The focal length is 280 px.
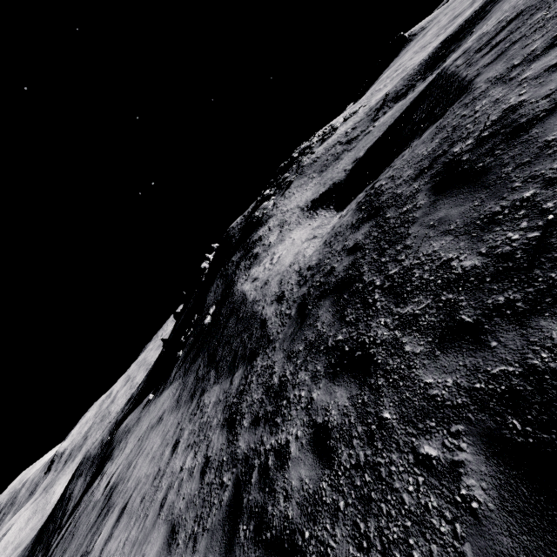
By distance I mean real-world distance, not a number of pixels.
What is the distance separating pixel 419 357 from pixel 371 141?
1721cm

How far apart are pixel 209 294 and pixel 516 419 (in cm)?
3003

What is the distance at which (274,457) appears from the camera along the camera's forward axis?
401 centimetres

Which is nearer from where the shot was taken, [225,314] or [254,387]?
[254,387]

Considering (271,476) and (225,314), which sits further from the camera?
(225,314)

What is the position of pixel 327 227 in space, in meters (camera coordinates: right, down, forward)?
(2.15, -2.23, 12.20)

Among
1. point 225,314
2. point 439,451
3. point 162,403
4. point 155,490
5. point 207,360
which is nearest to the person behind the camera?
point 439,451

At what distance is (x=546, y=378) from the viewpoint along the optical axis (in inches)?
70.4

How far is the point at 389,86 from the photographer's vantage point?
2750 centimetres

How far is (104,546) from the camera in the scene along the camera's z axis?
829cm

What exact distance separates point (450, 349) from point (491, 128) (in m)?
3.74

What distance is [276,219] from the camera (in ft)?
80.9

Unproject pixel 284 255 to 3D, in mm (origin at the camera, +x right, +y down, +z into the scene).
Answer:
(290, -1182, 14273)

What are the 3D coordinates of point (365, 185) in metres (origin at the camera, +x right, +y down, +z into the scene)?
(3.88, -4.11, 12.34)

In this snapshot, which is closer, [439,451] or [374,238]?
[439,451]

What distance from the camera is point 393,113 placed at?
53.8 feet

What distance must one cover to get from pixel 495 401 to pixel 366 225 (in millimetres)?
5011

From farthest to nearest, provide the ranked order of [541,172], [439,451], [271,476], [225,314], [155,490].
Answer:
1. [225,314]
2. [155,490]
3. [271,476]
4. [541,172]
5. [439,451]

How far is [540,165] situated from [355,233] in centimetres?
407

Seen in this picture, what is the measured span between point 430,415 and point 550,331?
107 centimetres

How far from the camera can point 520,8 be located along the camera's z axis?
688 centimetres

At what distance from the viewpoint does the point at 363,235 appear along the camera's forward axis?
6305mm

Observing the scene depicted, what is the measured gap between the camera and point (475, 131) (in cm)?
459
